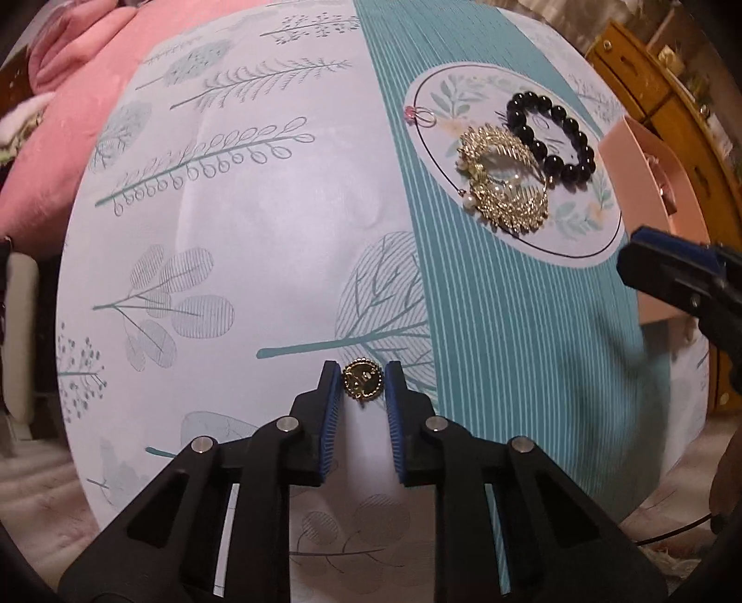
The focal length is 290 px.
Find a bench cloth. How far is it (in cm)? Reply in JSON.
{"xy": [259, 222], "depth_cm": 14.8}
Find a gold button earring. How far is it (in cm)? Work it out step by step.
Location: (361, 379)
Opposite edges: (359, 357), (367, 402)
Size in the image = √((367 - 359)² + (402 - 357)²) = 46 px
True size ≈ 2.2 cm
Distance from the camera = focal length · true size / size in the image = 290 · 2.2 / 46 = 13.9 cm
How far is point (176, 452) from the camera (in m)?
0.119
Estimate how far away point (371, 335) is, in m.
0.137
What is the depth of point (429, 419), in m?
0.081
